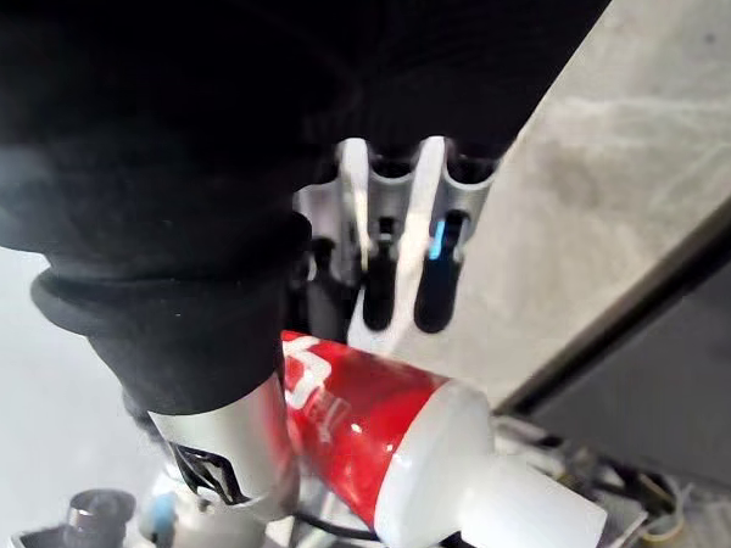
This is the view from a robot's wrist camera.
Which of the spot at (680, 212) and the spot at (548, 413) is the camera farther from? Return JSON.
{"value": "spot at (548, 413)"}
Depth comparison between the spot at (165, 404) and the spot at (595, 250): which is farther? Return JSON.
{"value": "spot at (595, 250)"}
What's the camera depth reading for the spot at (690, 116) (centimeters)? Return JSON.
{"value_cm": 21.9}
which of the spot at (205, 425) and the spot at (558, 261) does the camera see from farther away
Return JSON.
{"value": "spot at (558, 261)"}
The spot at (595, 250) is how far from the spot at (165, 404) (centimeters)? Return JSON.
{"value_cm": 30.4}
